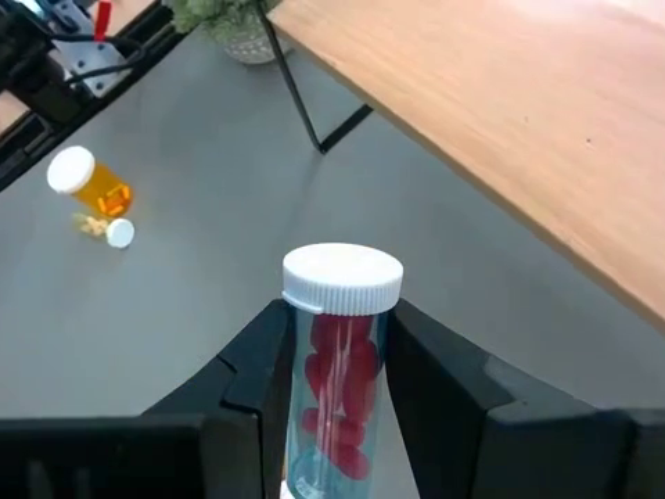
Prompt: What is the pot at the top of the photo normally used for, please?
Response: Holding a plant

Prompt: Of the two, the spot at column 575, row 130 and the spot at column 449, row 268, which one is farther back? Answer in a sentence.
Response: The spot at column 449, row 268 is deeper.

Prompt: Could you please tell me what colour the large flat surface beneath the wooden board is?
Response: The surface is grey.

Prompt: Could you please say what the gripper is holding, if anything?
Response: A clear bluish bottle of red pills

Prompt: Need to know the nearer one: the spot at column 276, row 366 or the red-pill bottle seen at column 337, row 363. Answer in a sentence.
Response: I'd say the spot at column 276, row 366.

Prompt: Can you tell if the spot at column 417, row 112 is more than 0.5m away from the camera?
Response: No.

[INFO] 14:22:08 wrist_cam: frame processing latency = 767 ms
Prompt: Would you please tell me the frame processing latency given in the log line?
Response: The frame processing latency is 767 ms.

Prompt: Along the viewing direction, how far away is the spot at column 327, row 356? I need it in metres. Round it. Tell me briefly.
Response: About 0.09m.

